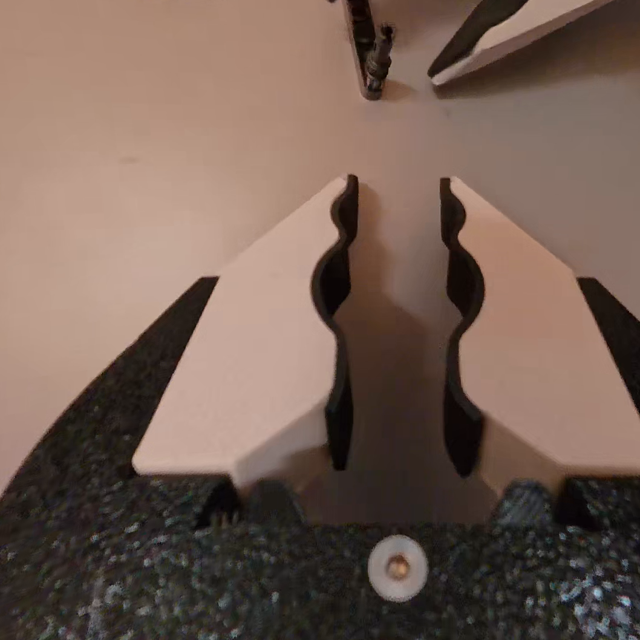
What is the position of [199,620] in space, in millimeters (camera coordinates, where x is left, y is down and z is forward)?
(10, 27, 55)

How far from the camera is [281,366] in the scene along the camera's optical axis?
8.1cm

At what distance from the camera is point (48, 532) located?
68 mm

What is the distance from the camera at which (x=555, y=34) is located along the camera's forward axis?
15.0cm

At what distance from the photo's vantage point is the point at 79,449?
0.076 metres

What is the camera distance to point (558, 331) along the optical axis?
0.080 meters

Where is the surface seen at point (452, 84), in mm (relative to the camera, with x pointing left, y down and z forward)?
(-46, -82, 152)

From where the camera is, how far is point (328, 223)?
11.1cm

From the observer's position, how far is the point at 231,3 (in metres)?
0.150

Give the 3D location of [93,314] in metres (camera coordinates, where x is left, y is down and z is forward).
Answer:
(0.064, -0.005, 0.159)

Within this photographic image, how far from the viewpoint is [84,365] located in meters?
0.160

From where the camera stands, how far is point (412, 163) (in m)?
0.155
